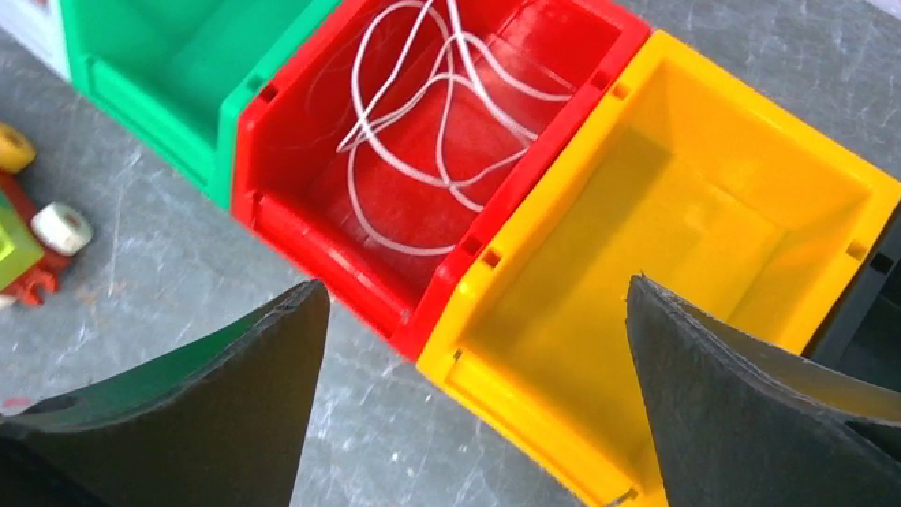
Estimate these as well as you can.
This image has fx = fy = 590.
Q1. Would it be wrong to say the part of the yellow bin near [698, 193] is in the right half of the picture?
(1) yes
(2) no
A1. (2) no

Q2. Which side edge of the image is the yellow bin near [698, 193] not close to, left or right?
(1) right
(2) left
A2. (2) left

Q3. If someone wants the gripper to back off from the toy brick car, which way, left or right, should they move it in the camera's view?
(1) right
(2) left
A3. (1) right

